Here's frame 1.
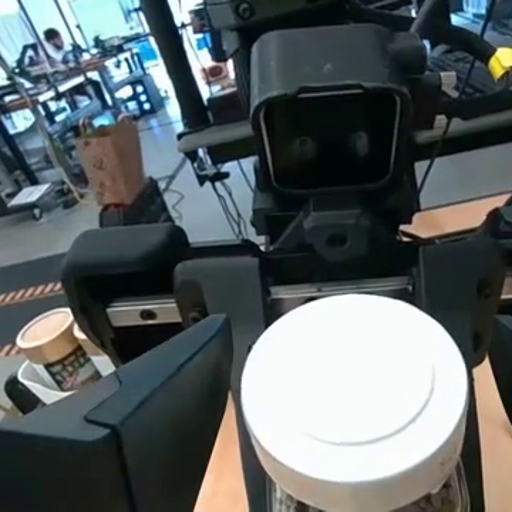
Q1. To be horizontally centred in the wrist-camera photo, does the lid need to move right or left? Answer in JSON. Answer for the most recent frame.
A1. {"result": "left"}

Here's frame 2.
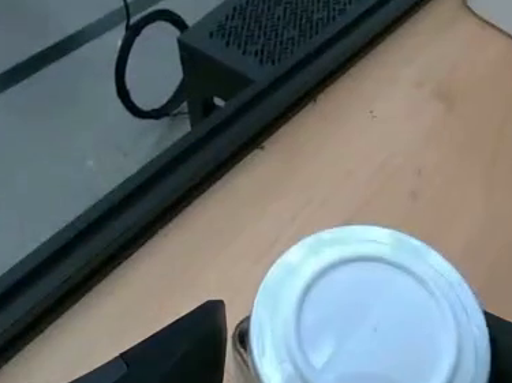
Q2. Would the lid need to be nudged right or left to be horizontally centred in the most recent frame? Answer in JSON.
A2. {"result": "left"}

